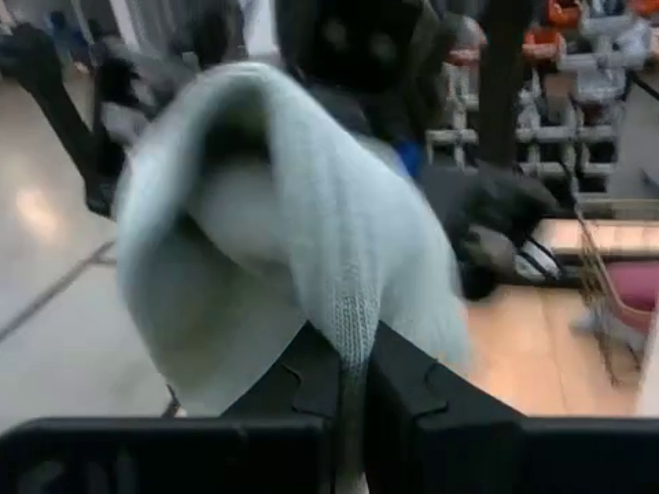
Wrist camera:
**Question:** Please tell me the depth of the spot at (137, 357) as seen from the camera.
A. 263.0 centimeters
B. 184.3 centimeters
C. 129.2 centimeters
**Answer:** B. 184.3 centimeters

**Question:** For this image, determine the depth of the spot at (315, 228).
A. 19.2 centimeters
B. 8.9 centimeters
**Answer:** B. 8.9 centimeters

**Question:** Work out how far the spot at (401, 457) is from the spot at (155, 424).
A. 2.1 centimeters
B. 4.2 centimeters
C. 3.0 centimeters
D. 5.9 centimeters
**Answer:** B. 4.2 centimeters

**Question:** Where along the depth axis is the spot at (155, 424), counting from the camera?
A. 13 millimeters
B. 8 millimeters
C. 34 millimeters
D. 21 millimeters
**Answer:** C. 34 millimeters

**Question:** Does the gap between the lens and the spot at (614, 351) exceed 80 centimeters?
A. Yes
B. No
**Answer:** B. No

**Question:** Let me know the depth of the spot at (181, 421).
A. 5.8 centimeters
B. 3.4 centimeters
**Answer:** B. 3.4 centimeters

